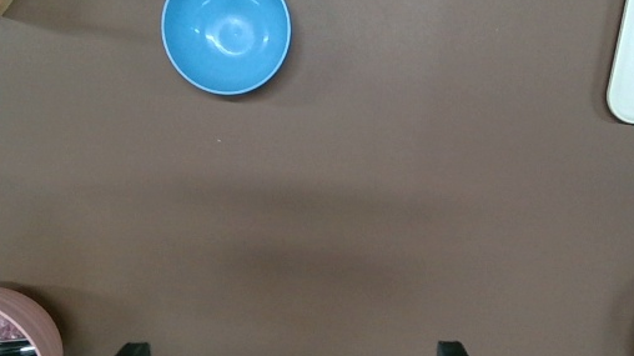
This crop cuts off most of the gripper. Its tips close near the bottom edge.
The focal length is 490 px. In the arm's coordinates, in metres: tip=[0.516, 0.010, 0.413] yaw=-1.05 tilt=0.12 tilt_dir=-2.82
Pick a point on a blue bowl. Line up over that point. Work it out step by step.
Blue bowl: pixel (226, 25)
Going straight down, the gripper lands at: (325, 148)
Gap right in the picture ≈ -0.107 m
Gap up in the picture ≈ 0.142 m
Picture right, in the arm's axes = (cos(yaw), sin(yaw)) = (cos(-1.05), sin(-1.05)) = (0.498, -0.867)
Picture up, in the arm's axes = (-sin(yaw), cos(yaw)) = (0.867, 0.498)
Move = gap right × picture right + gap up × picture up = -0.107 × (0.498, -0.867) + 0.142 × (0.867, 0.498) = (0.070, 0.163) m
New position = tip + move = (0.516, 0.010) + (0.070, 0.163) = (0.586, 0.173) m
Length of the move = √(0.070² + 0.163²) = 0.177 m
Lined up before the move (within 0.02 m)? 0.177 ≥ 0.02, so no
